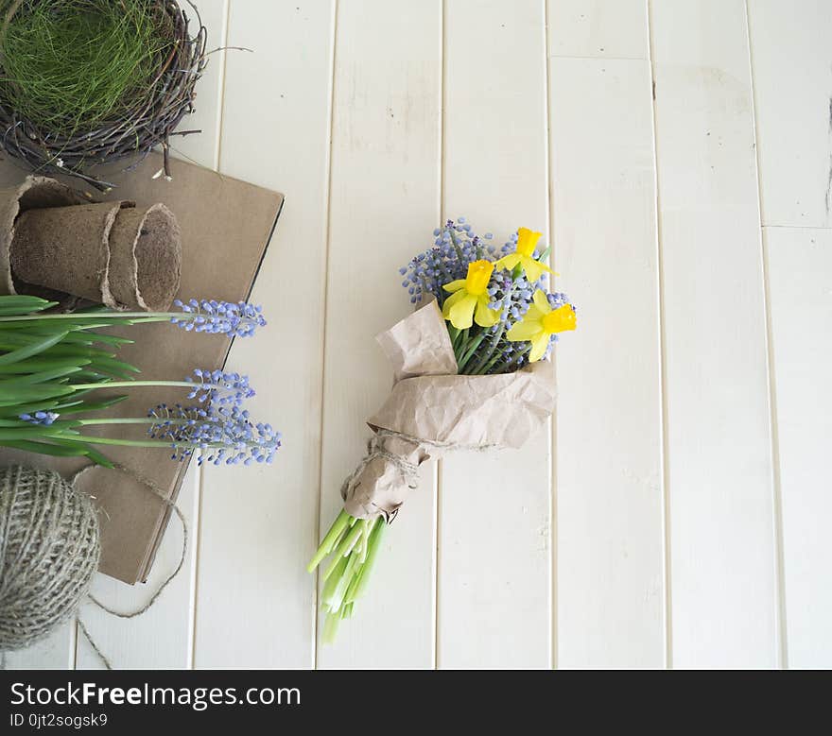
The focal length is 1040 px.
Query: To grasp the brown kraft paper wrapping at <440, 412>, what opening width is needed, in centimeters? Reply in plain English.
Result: The breadth of the brown kraft paper wrapping at <440, 412> is about 9 cm.
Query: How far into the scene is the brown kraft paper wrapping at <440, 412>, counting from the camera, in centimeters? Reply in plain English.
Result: Relative to the camera, the brown kraft paper wrapping at <440, 412> sits at a depth of 63 cm.
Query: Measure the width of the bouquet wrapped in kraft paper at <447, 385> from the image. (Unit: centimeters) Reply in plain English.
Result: Width-wise, the bouquet wrapped in kraft paper at <447, 385> comes in at 11 cm.
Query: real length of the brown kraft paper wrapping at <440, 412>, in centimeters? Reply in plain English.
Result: The length of the brown kraft paper wrapping at <440, 412> is about 15 cm.
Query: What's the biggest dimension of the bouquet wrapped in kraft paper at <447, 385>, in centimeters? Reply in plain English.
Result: Physically, the bouquet wrapped in kraft paper at <447, 385> is about 28 cm in length.
